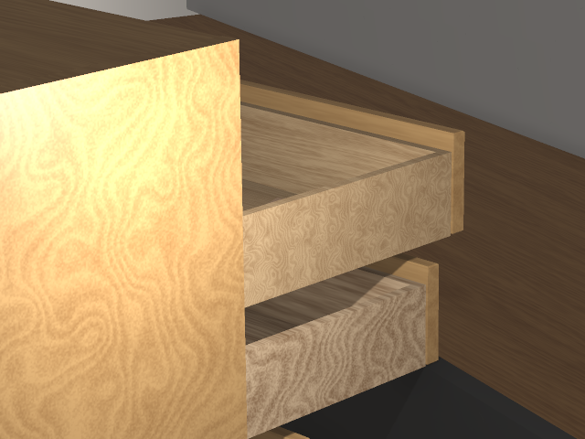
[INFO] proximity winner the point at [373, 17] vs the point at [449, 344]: The point at [449, 344].
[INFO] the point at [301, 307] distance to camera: 1.62 metres.
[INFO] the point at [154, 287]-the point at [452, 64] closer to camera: The point at [154, 287].
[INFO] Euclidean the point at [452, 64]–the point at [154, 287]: 4.25 metres.
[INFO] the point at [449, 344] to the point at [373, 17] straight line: 2.07 metres.
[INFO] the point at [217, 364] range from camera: 1.35 metres.
